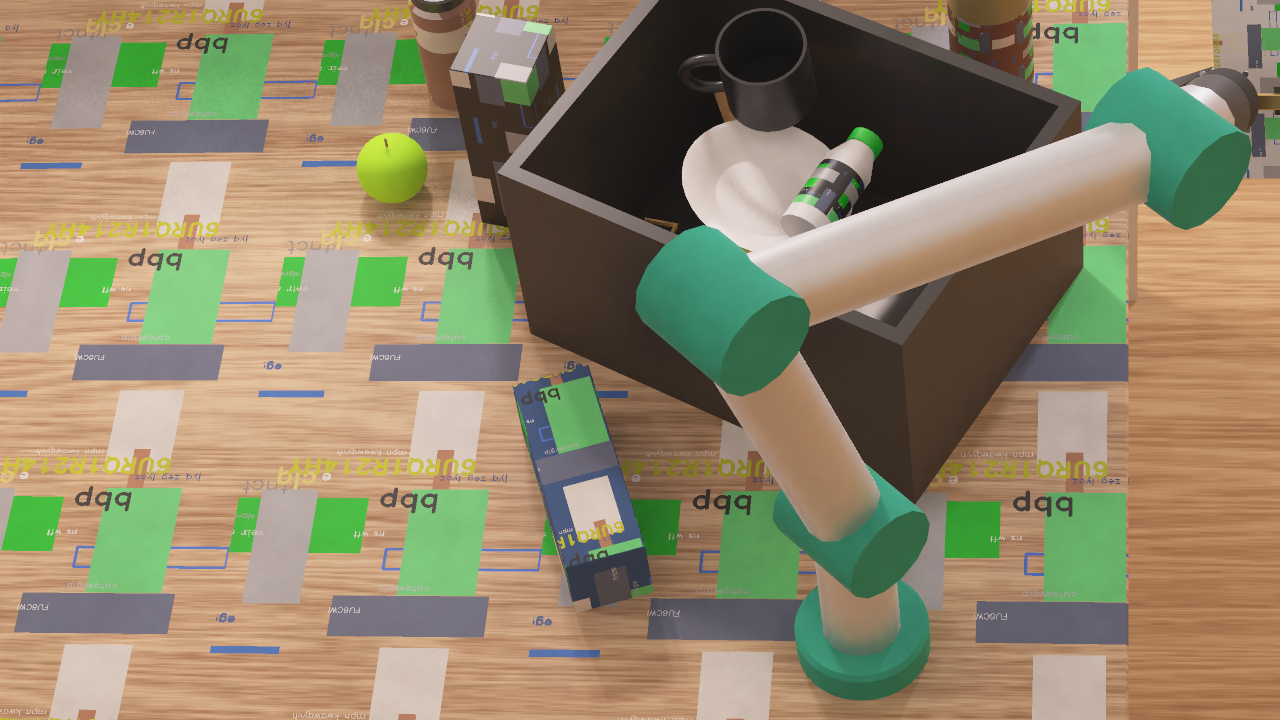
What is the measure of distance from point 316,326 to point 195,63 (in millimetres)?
369

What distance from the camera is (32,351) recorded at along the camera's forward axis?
10.749ft

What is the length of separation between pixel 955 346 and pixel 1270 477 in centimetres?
102.7

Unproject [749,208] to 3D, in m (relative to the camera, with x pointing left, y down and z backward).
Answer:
(-0.095, -0.132, -3.118)

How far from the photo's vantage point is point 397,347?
3.23 metres

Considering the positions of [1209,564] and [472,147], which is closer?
[472,147]

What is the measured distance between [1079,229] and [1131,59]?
672 mm

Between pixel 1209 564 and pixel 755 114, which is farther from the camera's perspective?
pixel 1209 564

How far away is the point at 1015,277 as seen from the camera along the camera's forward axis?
306.2cm

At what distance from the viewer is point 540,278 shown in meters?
3.14

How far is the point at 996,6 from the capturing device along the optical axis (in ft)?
10.43

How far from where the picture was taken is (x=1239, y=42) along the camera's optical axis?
9.313ft

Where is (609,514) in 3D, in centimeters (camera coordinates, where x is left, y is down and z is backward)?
(2.6, 13.0, -300.7)

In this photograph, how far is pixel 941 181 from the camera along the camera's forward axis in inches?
126.37

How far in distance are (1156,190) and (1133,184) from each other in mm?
18

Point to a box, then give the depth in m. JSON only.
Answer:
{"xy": [502, 96], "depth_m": 3.158}

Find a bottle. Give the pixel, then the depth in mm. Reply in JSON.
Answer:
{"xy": [834, 184], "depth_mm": 3063}

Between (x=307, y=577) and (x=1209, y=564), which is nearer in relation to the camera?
(x=307, y=577)

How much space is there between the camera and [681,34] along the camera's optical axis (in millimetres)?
3226
